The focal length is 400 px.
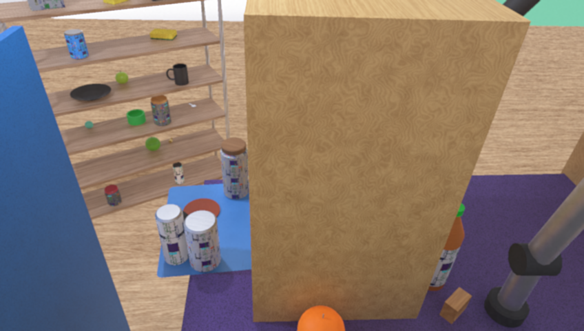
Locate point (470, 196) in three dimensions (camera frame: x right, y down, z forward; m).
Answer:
(0.483, 0.083, 1.090)

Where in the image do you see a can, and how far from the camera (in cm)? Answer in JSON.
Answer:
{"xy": [202, 241], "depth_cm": 79.2}

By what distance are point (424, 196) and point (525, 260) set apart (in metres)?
0.25

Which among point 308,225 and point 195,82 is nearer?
point 308,225

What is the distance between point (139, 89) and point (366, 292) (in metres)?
1.66

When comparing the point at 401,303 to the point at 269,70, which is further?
the point at 401,303

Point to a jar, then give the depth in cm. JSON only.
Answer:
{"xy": [235, 167], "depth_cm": 97.5}

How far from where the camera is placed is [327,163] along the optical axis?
1.801ft

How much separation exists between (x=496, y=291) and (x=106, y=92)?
1831mm

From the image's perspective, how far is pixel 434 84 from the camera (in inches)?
19.13

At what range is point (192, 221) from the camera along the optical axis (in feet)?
2.63

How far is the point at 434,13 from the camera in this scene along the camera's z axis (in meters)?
0.46

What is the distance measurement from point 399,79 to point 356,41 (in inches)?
2.89

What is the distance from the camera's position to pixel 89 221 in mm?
1160

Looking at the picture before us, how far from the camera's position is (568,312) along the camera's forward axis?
31.81 inches

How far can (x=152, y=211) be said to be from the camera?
7.307 ft

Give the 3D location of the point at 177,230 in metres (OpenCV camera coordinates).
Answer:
(-0.230, 0.131, 0.806)

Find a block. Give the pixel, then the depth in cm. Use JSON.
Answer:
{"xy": [455, 305], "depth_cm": 76.2}

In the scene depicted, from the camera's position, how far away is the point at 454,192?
59.2cm

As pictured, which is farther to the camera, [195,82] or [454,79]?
[195,82]
